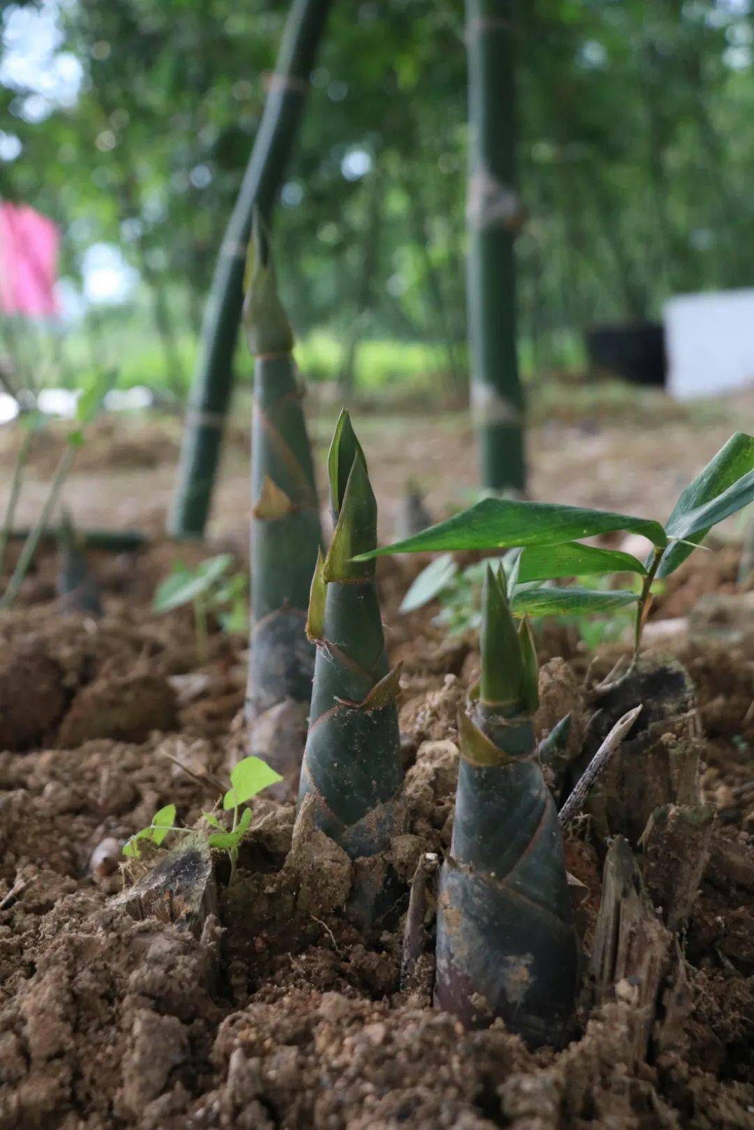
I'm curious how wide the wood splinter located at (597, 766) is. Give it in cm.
0.8cm.

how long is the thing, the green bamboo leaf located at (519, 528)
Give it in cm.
13.9cm.

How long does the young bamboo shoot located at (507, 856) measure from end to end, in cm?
21.8cm.

